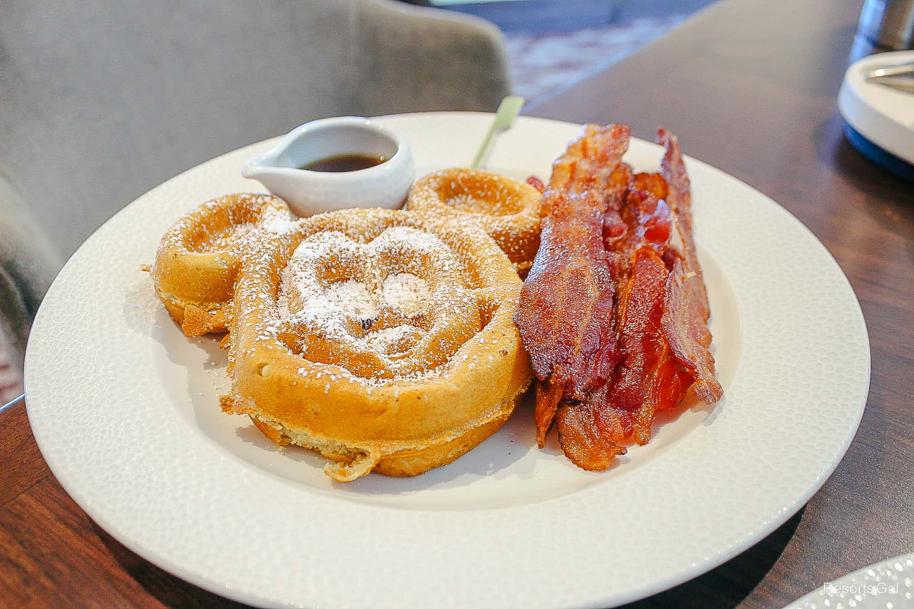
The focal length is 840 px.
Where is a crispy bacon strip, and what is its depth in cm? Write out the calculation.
Position in the image: (613, 300)
Opposite edges: (605, 468), (621, 128)
Size in pixels = √((621 − 605)² + (468 − 128)²) = 340 px
True size ≈ 10.8 cm
Depth = focal length × true size / size in pixels = 840 × 10.8 / 340 = 26.7 cm
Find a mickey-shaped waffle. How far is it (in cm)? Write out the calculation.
Position in the image: (356, 330)
Opposite edges: (158, 256), (523, 390)
Size in pixels = √((523 − 158)² + (390 − 256)²) = 389 px
True size ≈ 11.7 cm
Depth = focal length × true size / size in pixels = 840 × 11.7 / 389 = 25.3 cm
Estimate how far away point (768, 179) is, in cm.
38.5
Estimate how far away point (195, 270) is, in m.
0.275
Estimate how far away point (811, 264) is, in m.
0.300
